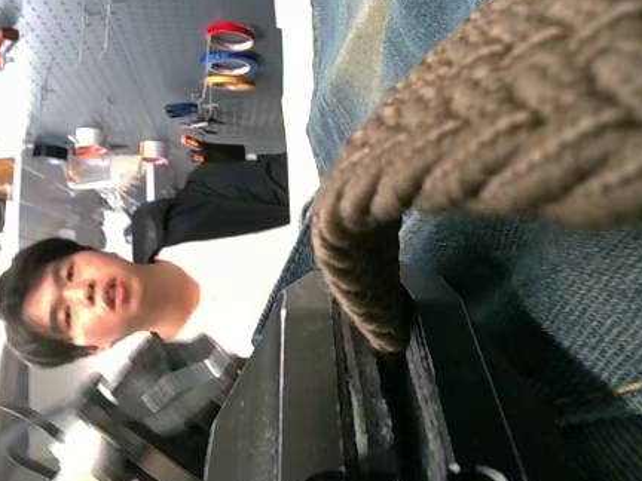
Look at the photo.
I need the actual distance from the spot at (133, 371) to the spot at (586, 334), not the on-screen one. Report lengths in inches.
approx 7.0in
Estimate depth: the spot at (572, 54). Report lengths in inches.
2.0in.
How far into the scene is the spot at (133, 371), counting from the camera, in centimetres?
The depth is 21.6cm.
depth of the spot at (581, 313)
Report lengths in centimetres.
Roughly 8.0cm.
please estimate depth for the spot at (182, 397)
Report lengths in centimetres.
Somewhere near 21.0cm.
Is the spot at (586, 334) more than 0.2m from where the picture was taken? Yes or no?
no
